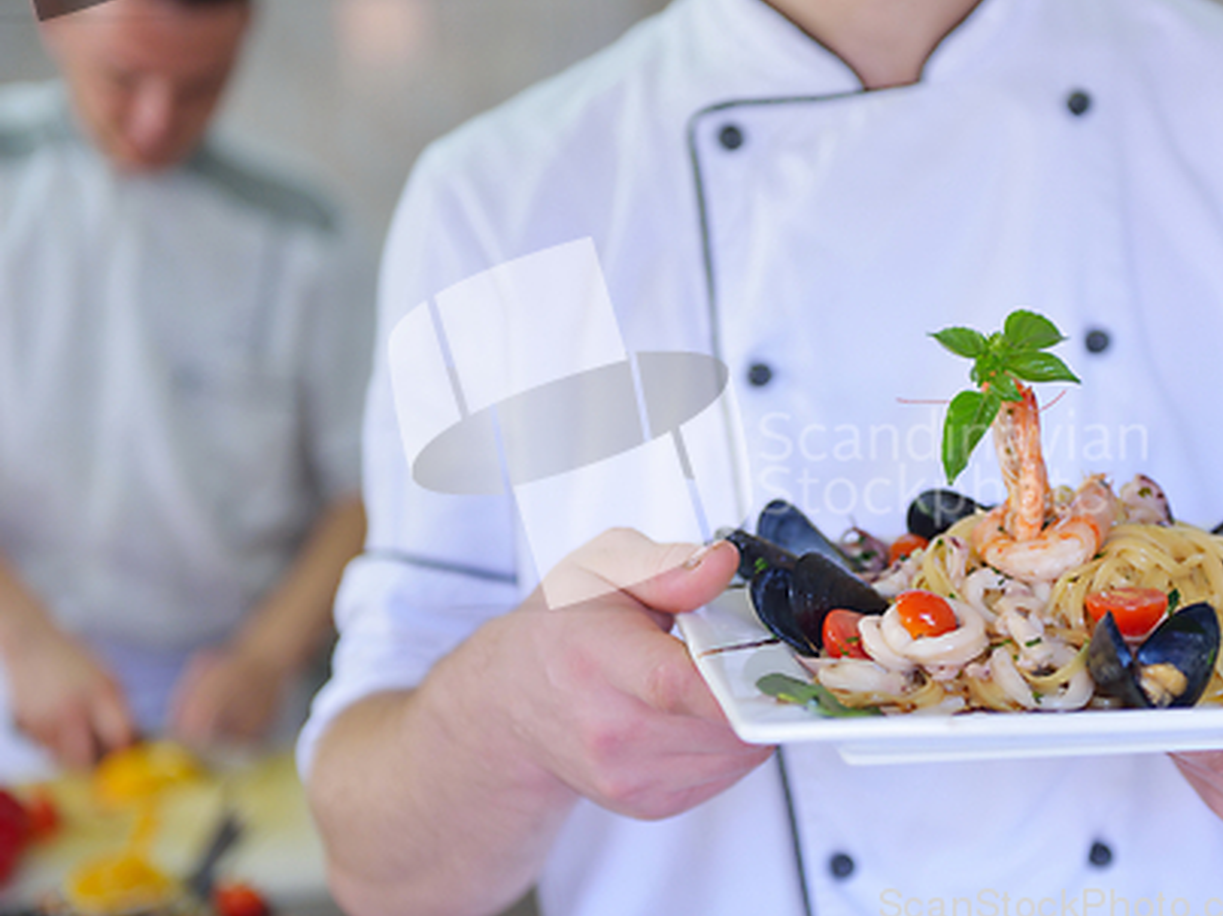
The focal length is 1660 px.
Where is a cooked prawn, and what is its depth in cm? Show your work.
Pixel: (1021, 468)
Edge pixels: (1021, 538), (1024, 386)
Size in pixels = sqrt((1024 - 1021)^2 + (538 - 386)^2) = 152 px
Physical size ≈ 6.0 cm
Depth = focal length * physical size / size in pixels = 1660 * 6.0 / 152 = 65.5 cm
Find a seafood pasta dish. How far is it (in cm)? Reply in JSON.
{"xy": [1054, 580], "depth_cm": 63.9}
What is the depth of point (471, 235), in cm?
88.7
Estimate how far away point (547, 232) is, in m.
0.888
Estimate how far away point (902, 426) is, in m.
0.852
